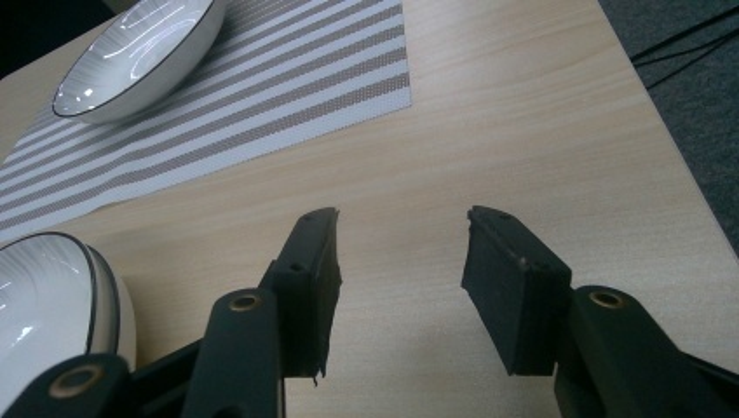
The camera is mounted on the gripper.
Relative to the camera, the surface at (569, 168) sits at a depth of 140 mm.
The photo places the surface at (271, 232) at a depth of 186 mm.
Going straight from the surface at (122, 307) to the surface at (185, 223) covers 70 mm.
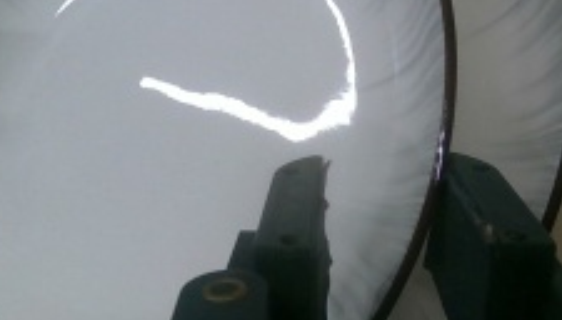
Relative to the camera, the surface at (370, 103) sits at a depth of 129 mm.
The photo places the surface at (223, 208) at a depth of 161 mm.
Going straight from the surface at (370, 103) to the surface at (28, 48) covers 131 mm.
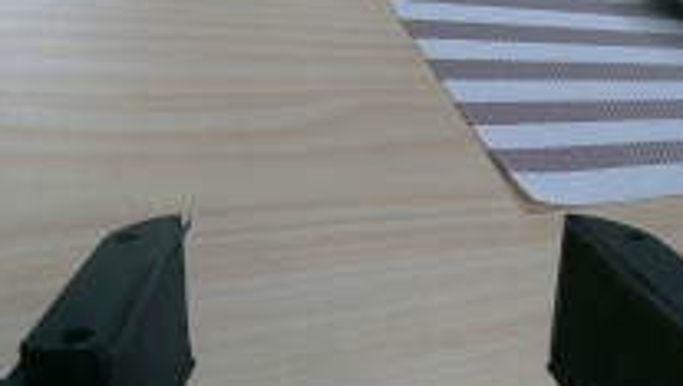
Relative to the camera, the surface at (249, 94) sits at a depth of 215 mm.
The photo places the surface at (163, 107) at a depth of 199 mm.
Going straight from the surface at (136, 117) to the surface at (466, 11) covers 156 mm.
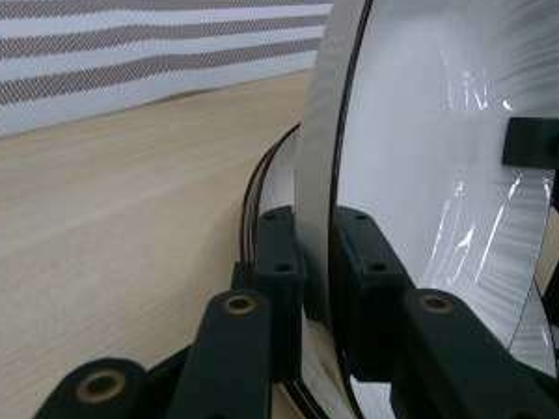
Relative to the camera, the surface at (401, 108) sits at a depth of 158 mm.
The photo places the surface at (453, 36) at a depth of 161 mm.
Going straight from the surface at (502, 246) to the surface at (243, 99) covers 158 mm.
